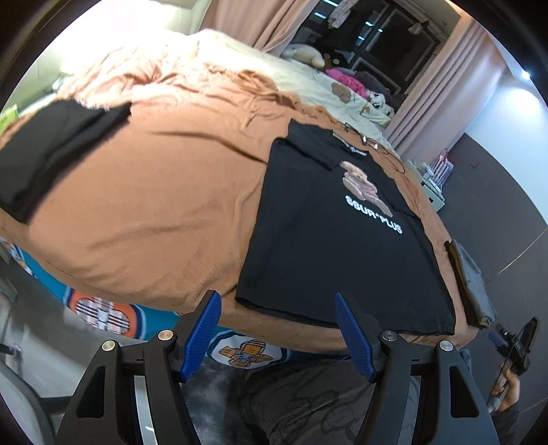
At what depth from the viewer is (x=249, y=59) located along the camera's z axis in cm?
85.2

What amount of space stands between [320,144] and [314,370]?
618mm

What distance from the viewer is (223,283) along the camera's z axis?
0.21 metres

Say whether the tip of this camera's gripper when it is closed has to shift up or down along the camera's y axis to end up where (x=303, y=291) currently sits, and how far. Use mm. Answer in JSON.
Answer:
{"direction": "down", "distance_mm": 30}

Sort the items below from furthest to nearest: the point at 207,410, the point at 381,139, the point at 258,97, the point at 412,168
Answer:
the point at 412,168, the point at 381,139, the point at 258,97, the point at 207,410

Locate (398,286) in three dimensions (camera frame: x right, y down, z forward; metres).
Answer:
(0.233, 0.092, 0.341)

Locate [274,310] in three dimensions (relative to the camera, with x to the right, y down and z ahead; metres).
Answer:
(-0.001, 0.079, 0.217)

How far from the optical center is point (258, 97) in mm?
639

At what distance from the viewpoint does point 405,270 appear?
385 millimetres

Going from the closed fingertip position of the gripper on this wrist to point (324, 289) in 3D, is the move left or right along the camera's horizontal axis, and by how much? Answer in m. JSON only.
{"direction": "right", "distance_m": 0.065}

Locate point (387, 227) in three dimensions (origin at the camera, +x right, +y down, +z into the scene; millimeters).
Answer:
(274, -23, 462)

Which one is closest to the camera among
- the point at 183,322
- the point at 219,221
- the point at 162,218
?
the point at 183,322

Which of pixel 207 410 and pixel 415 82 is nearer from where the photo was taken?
pixel 207 410

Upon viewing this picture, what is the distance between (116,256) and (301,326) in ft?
0.75

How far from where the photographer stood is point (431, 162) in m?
1.57

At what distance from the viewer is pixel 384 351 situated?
6.5cm

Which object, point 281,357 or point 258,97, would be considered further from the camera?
point 258,97

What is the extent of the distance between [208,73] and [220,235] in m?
0.84

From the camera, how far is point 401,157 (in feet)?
5.36

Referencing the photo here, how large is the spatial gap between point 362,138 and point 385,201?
447 millimetres

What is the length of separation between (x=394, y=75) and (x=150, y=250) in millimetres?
3035

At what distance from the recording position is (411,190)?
792mm

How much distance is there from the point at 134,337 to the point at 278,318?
0.25 metres

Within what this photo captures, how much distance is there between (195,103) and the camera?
1.570ft

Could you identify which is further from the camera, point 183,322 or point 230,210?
point 230,210

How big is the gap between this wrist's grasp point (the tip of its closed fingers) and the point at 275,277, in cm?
11.2

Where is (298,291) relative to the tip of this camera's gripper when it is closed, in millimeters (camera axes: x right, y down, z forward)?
(28, 30, 112)
